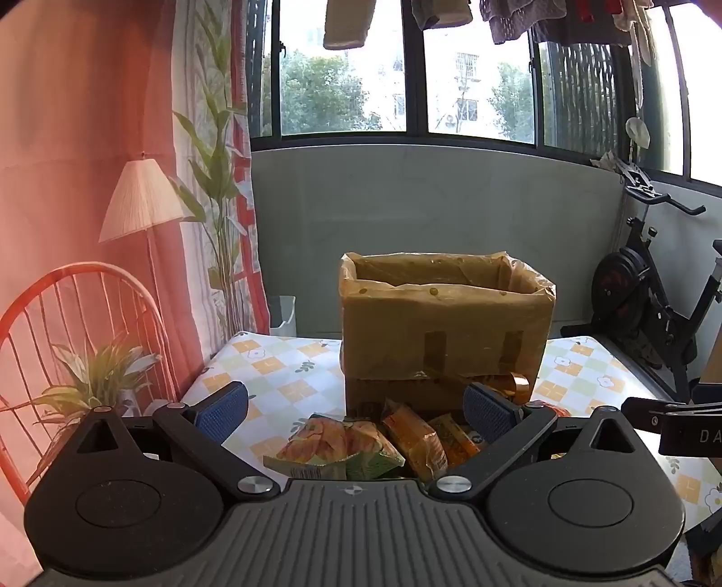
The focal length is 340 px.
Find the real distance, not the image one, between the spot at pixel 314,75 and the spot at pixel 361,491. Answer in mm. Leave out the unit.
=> 1835
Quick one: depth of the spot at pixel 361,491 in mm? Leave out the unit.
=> 59
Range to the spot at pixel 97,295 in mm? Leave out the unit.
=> 360
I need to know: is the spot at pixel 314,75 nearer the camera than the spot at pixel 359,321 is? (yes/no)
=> No.
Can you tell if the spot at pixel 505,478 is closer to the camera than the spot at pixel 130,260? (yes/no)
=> Yes.
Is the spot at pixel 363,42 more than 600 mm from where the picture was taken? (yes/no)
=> Yes.
